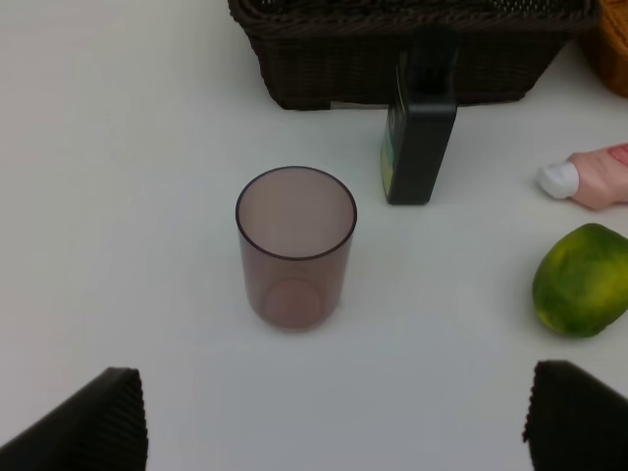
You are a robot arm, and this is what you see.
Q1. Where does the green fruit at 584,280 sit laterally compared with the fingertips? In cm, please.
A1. From here, 17.3 cm to the right.

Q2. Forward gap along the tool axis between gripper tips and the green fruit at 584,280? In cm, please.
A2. Something like 25.0 cm.

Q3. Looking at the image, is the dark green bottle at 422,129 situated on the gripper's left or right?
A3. Confirmed: right.

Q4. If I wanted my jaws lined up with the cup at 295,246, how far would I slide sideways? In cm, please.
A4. 1.8 cm to the left, roughly.

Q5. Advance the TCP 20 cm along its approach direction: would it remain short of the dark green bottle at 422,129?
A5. Yep

